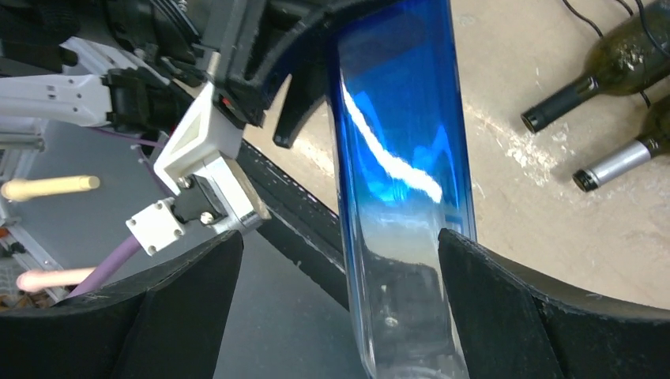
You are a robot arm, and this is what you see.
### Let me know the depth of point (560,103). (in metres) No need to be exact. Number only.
0.38

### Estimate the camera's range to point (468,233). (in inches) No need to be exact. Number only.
6

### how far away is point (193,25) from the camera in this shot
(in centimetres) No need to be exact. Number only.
16

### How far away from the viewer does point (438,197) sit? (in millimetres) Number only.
149

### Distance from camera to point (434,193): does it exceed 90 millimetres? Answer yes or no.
yes

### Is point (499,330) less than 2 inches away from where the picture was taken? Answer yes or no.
no

